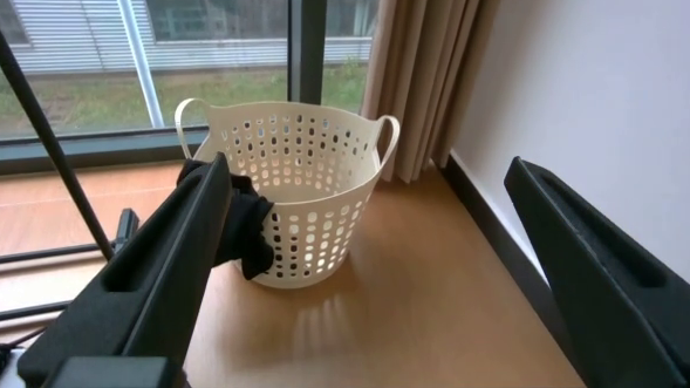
Depth to the spot at pixel x=639, y=53, please. Report lengths in centimetres. A rough figure will do.
Answer: 66 cm.
Measure the spot at pixel x=490, y=222 to the spot at pixel x=576, y=129, straight line. Report lengths in centimetres. A rough figure will do.
Answer: 36 cm.
How far back from the spot at pixel x=490, y=222 is the spot at pixel x=221, y=67 along the optical axis, in centimetres? A rough figure will do.
Answer: 17 cm.
Check if the spot at pixel x=175, y=52 is closer to camera than the spot at pixel x=281, y=341.
Answer: No.
